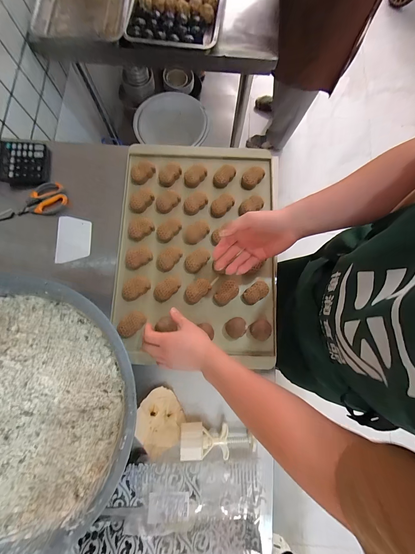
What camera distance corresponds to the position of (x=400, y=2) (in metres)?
1.408

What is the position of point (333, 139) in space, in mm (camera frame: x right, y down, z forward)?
(871, -954, 1683)

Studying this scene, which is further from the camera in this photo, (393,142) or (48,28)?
(393,142)

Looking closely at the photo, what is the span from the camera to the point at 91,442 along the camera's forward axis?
0.489 m

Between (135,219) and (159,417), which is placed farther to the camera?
(135,219)

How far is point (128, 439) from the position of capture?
1.446ft

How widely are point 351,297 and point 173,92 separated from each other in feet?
4.695

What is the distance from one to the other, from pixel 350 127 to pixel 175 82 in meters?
1.240

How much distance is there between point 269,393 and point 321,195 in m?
0.335

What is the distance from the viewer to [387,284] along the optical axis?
0.888 feet

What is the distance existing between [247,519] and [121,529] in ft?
0.832

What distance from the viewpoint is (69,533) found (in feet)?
1.349

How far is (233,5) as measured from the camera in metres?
0.814

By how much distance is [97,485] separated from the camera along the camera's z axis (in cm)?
44.6

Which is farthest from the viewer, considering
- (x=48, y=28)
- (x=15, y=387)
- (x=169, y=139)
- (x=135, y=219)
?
(x=169, y=139)

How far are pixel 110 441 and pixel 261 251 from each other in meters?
0.484

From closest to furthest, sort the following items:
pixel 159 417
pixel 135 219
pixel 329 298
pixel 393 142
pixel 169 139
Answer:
pixel 329 298 → pixel 159 417 → pixel 135 219 → pixel 169 139 → pixel 393 142

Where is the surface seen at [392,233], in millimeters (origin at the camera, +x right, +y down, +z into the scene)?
(222, -53, 292)

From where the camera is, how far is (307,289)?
514 mm

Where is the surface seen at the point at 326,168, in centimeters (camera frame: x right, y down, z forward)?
(84.8, -77.1, 173.1)

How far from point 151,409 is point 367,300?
1.613 feet

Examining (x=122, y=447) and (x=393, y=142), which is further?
(x=393, y=142)

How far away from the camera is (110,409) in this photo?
487mm
